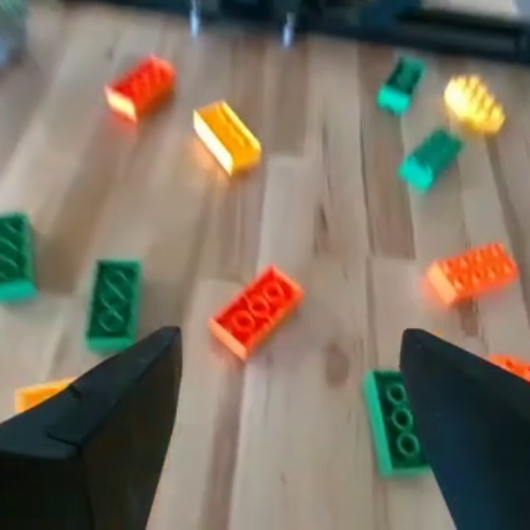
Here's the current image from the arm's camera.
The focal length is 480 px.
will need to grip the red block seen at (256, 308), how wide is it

My estimate is 1.5 in.

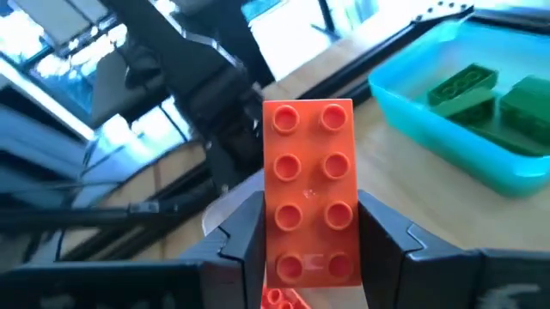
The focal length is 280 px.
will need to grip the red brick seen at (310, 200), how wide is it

My estimate is 1.2 in.

